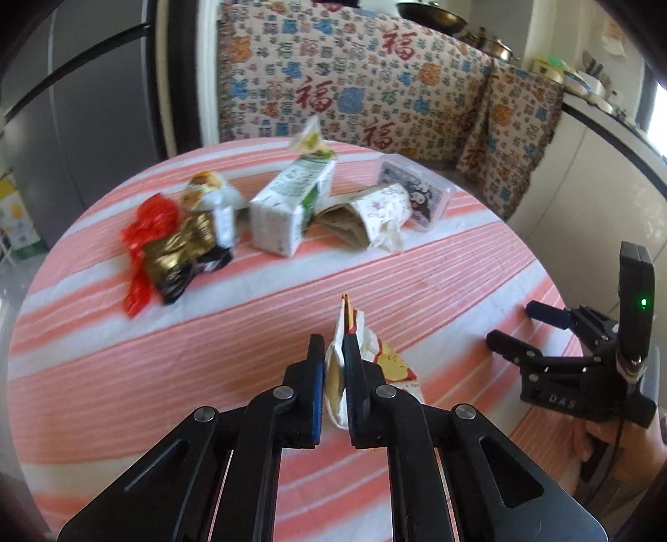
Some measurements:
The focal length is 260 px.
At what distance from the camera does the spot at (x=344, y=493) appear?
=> Around 4 inches.
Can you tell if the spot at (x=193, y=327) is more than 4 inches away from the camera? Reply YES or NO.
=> YES
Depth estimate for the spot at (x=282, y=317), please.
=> Depth: 7 inches.
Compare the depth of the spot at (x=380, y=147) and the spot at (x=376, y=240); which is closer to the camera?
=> The spot at (x=376, y=240) is closer.
